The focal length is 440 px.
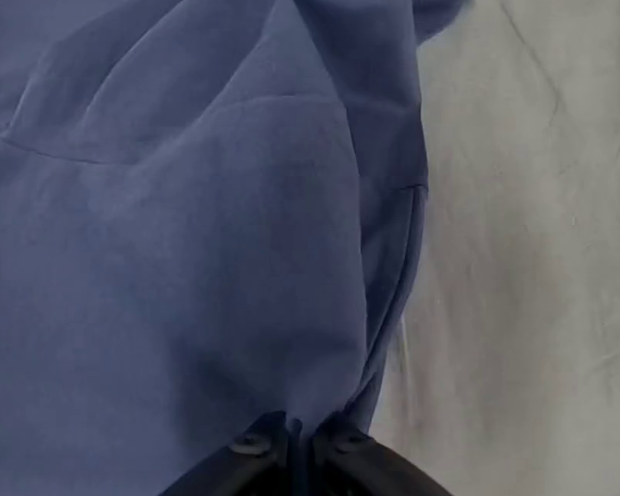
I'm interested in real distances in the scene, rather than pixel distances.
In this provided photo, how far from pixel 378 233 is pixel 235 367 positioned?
0.064 meters

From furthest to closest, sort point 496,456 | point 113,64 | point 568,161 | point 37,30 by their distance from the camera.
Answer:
point 37,30 → point 113,64 → point 568,161 → point 496,456

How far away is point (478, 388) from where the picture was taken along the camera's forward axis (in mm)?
129

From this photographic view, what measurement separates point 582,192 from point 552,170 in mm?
15

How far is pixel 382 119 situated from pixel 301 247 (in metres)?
0.057

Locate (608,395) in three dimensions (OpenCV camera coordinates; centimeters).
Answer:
(10.2, 5.2, 12.2)

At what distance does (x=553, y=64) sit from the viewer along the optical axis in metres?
0.163

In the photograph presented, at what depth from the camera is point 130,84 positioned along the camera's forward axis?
161mm

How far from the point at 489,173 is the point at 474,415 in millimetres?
85

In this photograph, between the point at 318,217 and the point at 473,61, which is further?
the point at 473,61

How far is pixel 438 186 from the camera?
15.0 cm

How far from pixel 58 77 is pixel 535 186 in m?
0.209

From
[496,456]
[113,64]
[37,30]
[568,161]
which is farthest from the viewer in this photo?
[37,30]

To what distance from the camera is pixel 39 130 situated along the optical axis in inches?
6.63

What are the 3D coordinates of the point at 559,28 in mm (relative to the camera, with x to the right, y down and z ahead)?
(120, -104, 169)

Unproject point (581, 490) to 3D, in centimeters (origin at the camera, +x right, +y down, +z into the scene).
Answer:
(9.2, 8.4, 11.6)

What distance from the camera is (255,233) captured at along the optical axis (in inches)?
5.09

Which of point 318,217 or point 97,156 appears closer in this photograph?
point 318,217

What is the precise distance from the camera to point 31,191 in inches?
6.43

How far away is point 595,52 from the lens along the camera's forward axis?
163 mm

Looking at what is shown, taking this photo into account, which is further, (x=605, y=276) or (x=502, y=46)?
(x=502, y=46)

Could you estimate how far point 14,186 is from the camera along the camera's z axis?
165 mm

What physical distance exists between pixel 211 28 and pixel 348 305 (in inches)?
4.81
